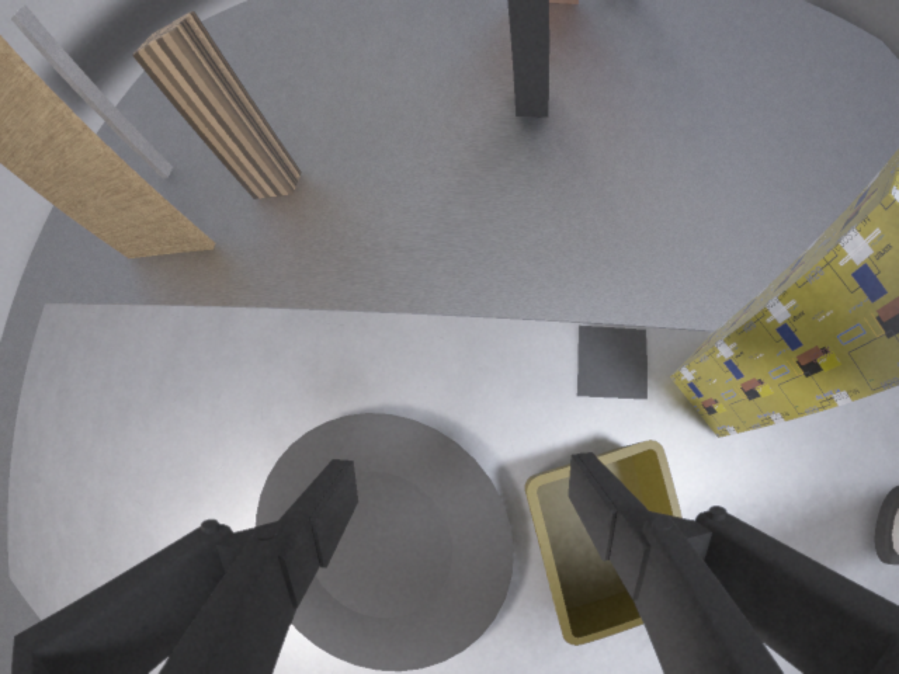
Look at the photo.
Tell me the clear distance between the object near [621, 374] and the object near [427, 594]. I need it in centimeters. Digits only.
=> 9.8
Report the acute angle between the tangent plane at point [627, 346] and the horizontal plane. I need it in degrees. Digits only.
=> 0
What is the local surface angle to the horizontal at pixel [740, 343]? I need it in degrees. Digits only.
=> 90
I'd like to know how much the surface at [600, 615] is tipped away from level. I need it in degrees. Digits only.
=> 90
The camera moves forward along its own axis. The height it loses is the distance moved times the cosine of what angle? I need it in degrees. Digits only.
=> 21
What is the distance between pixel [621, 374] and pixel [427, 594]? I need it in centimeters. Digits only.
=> 24.5
